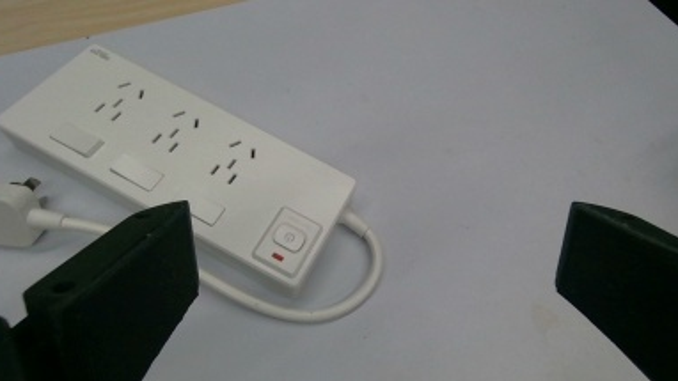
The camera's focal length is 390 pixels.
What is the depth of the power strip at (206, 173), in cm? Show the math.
Real size ≈ 21.2 cm
Edge pixels: (43, 83), (326, 239)
Size in pixels = √((326 - 43)² + (239 - 83)²) = 323 px
Distance = focal length · real size / size in pixels = 390 · 21.2 / 323 = 25.6 cm
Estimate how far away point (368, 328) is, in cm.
24.2
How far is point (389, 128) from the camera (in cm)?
31.2
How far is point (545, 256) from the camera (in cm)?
28.7
